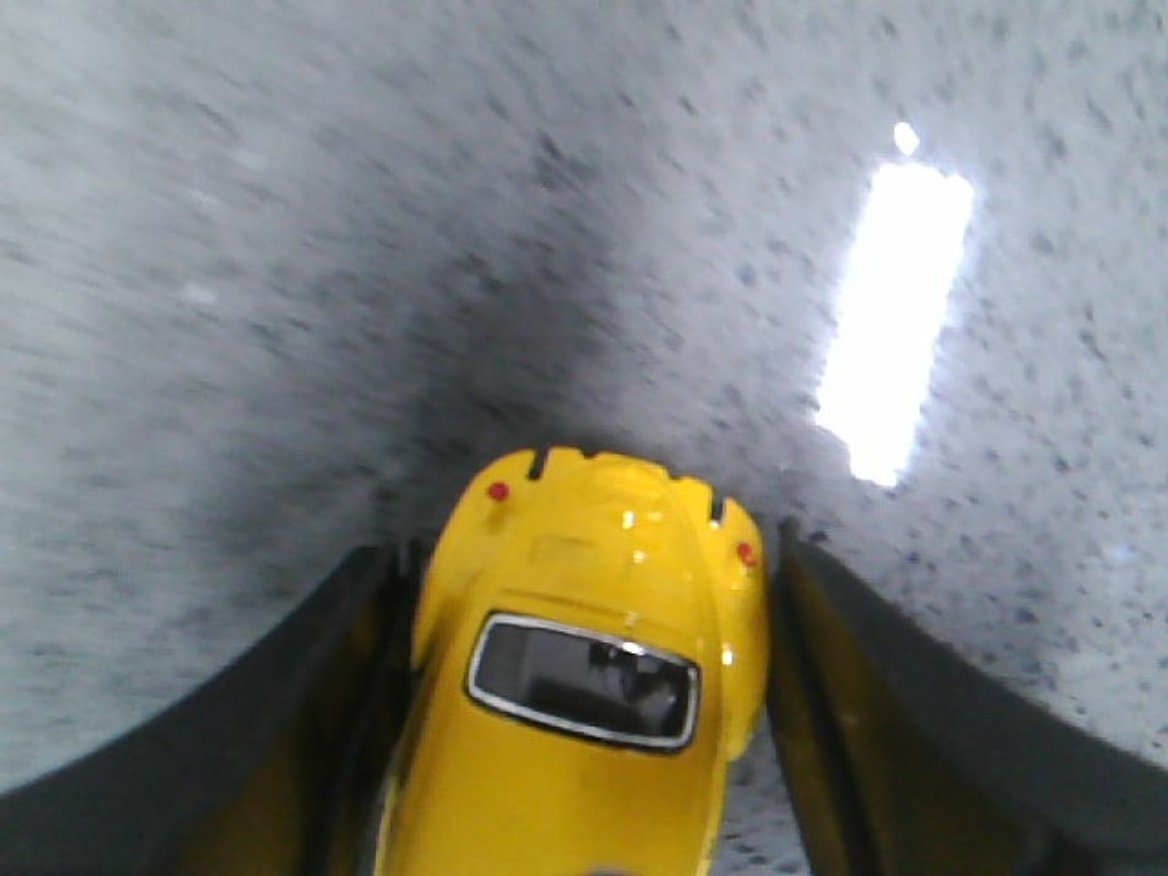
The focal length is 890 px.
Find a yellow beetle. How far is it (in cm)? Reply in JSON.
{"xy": [590, 656], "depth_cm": 9.9}
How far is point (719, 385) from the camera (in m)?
0.14
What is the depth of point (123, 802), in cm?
6.4
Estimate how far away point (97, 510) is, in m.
0.16
